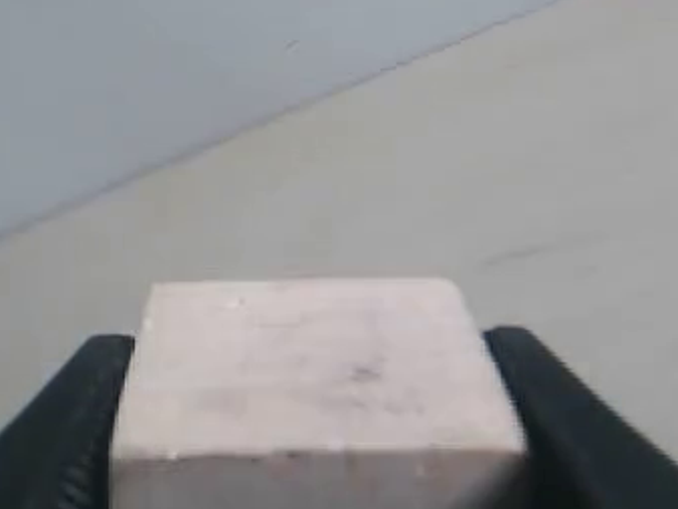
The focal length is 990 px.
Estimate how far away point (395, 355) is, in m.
0.11
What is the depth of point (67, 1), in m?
0.49
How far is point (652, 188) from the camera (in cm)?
42.5
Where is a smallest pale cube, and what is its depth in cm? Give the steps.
Position in the image: (320, 439)
Edges: (111, 465), (522, 465)
Span in the image = 522 − 111 = 411 px
Actual span ≈ 3.8 cm
Distance from the camera = focal length × actual span ÷ span in the image = 990 × 3.8 ÷ 411 = 9.2 cm
